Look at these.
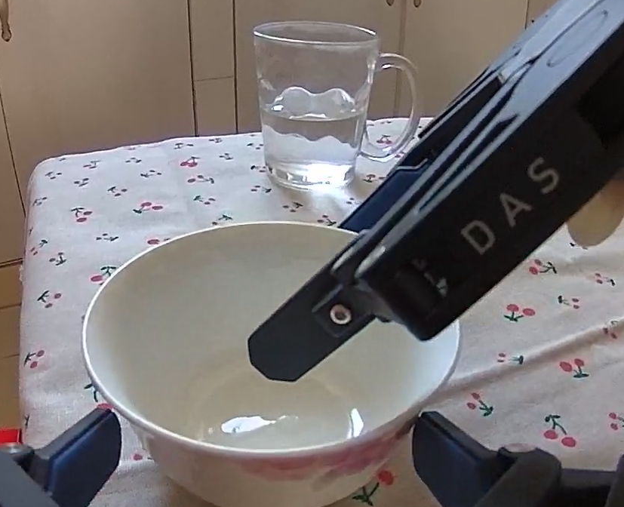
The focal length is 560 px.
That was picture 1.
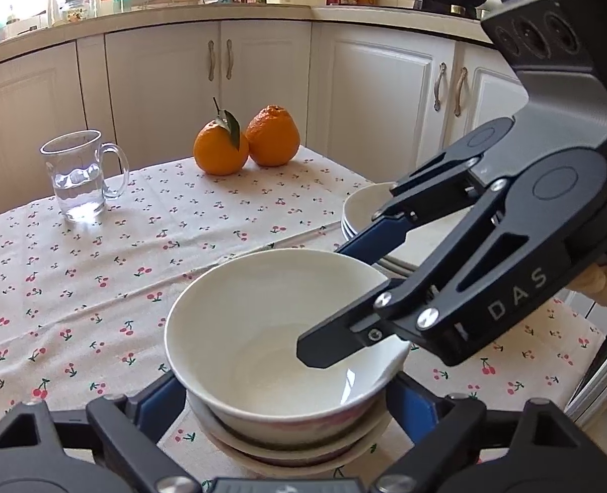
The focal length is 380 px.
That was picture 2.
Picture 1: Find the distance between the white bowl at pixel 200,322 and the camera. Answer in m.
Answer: 0.193
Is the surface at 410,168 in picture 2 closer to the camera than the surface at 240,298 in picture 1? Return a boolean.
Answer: False
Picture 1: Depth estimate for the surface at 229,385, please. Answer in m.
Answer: 0.193
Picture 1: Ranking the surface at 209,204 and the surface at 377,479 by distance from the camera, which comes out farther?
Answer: surface at 209,204
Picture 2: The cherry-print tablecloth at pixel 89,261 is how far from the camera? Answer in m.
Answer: 0.343
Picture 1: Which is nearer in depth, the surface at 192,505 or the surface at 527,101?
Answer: surface at 527,101
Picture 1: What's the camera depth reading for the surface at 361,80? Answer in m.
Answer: 0.331
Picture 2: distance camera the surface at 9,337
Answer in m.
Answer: 0.247
